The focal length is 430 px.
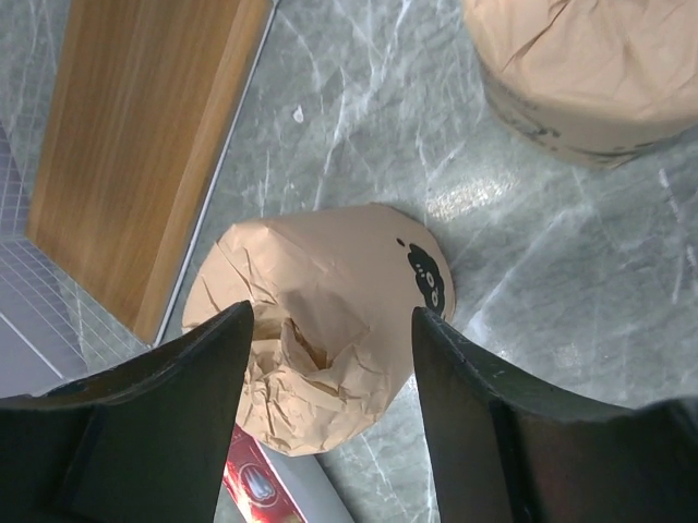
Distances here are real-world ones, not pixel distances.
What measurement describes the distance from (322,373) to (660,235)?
0.612 feet

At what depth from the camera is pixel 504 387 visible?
7.9 cm

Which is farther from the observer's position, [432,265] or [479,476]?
[432,265]

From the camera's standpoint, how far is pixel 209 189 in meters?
0.329

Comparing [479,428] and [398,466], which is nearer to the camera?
[479,428]

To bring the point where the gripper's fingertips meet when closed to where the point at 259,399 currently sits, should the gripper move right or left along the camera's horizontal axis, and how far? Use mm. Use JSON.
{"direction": "left", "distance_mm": 29}

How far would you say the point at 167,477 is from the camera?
8.2 centimetres

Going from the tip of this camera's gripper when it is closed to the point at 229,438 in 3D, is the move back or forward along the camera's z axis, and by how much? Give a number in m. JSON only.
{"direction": "back", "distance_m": 0.024}

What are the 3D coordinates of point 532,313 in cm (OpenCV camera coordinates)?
(10.7, 2.8, 24.6)

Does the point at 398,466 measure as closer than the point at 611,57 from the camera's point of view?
No

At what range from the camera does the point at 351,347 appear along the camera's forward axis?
0.541 feet

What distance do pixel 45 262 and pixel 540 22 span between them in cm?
48.2

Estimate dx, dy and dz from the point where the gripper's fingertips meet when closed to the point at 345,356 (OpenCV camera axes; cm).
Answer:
(0.5, 1.7, 1.3)

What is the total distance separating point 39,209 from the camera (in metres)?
0.410

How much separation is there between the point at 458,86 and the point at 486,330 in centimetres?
14.5

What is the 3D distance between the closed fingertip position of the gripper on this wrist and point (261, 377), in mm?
40

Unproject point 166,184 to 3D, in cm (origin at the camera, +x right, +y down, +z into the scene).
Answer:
(-14.3, -6.3, 33.5)

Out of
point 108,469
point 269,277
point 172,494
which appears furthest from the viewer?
point 269,277

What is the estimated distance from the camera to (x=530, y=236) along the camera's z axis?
24.1cm

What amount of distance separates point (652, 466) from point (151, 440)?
74 mm

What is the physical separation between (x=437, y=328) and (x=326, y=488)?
0.822 feet

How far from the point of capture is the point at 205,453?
0.104m

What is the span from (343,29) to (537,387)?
25.9cm

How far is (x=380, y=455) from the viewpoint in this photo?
11.96 inches

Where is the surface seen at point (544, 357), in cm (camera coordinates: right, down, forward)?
(11.5, 5.5, 24.7)

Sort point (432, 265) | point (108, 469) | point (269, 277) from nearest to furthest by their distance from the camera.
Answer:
point (108, 469) < point (269, 277) < point (432, 265)

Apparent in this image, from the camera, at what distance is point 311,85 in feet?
0.932
